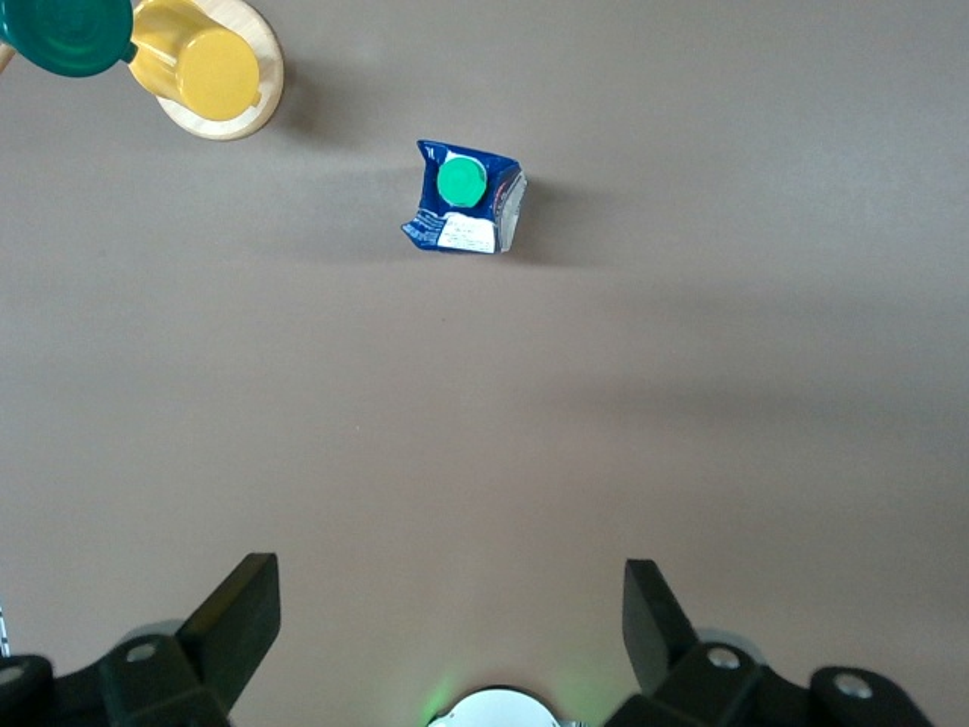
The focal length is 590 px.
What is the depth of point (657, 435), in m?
0.63
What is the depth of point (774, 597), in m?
0.67
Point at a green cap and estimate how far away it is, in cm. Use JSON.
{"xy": [462, 177], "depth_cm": 38.4}
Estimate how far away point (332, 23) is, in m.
0.55
